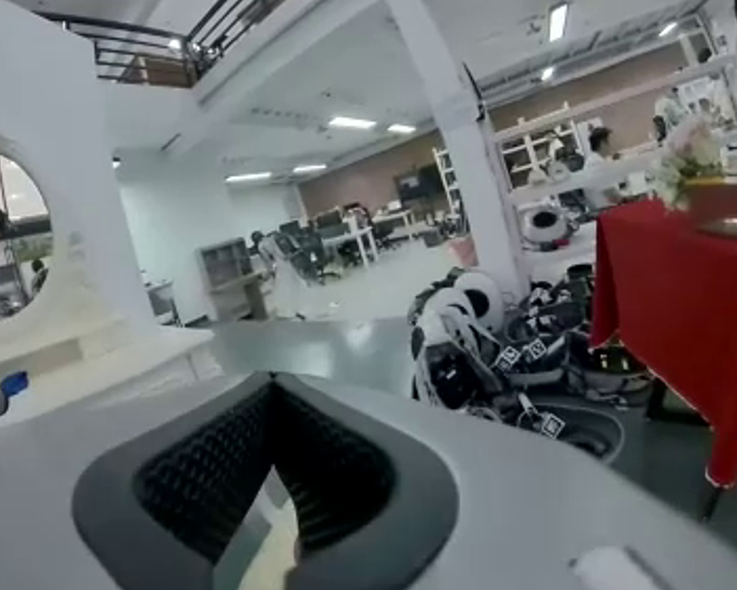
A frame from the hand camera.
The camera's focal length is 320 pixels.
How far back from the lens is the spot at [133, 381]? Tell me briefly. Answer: Approximately 2.0 ft.
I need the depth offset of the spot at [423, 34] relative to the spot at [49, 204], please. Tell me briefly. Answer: 3.4 ft farther.
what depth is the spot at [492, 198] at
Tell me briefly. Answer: Depth: 6.4 ft.
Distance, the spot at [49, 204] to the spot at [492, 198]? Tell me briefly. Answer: 7.3 ft or so.
